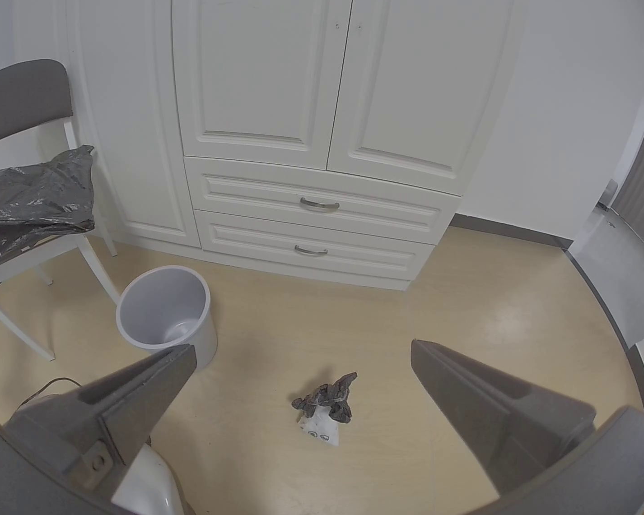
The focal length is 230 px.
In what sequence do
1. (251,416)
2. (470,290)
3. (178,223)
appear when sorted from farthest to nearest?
(470,290) > (178,223) > (251,416)

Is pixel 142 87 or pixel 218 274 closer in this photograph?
pixel 142 87

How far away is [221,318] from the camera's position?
27.90 inches

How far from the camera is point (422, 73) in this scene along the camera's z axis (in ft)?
1.284

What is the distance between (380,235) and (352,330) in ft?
1.055

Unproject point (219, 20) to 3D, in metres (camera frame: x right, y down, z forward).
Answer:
(-0.205, -0.490, 0.309)

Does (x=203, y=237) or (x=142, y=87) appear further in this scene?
(x=203, y=237)

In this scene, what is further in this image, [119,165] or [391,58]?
[119,165]

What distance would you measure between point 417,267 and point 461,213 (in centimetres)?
73.9

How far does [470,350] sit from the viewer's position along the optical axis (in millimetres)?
766

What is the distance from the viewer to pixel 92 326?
555 millimetres

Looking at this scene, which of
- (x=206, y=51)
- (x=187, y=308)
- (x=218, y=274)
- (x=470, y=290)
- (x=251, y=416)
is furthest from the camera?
(x=470, y=290)

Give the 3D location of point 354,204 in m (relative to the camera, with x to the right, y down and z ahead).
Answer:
(0.092, -0.144, 0.636)

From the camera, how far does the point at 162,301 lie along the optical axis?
567 mm

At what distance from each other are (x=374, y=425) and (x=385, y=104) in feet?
2.617

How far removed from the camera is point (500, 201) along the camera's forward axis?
3.928 ft

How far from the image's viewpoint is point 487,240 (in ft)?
4.276

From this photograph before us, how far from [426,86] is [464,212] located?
3.488 feet

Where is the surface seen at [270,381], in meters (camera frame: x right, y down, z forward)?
(-0.137, 0.348, 0.607)

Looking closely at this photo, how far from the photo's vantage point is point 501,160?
1.017m

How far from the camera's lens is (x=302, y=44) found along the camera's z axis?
0.360 meters

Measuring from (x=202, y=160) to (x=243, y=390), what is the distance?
63.7 cm

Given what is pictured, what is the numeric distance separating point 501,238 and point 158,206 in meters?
1.880
